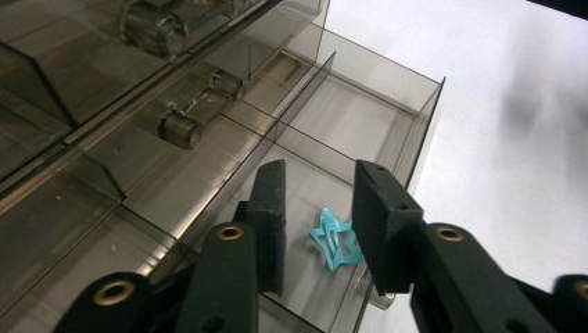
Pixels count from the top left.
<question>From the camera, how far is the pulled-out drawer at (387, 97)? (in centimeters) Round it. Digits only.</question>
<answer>19</answer>
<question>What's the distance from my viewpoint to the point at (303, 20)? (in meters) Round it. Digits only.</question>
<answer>0.16</answer>
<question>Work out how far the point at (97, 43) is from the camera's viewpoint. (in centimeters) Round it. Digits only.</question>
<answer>6</answer>
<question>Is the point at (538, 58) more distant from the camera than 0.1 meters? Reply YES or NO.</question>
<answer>YES.</answer>
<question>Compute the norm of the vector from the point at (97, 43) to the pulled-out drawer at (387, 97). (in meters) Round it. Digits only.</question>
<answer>0.16</answer>
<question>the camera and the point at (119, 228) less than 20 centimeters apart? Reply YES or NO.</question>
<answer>YES.</answer>
